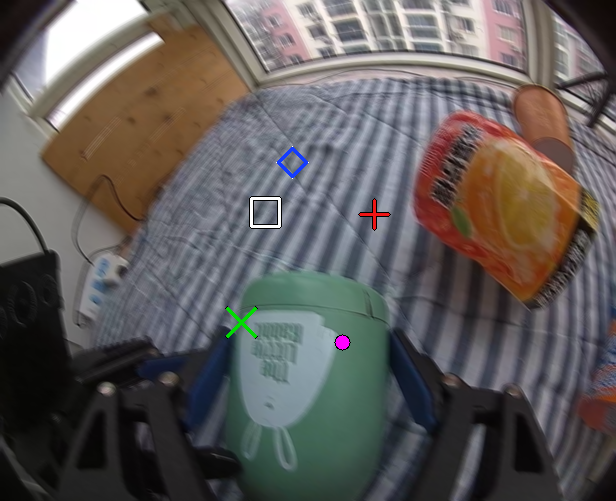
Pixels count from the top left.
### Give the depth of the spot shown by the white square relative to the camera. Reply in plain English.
The spot shown by the white square sits about 23 centimetres away.

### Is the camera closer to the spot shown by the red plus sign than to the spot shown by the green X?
No

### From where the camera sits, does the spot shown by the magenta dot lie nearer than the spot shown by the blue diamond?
Yes

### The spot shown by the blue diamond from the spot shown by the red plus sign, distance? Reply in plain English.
That's roughly 13 centimetres.

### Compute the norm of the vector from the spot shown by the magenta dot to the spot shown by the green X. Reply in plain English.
Close to 5 centimetres.

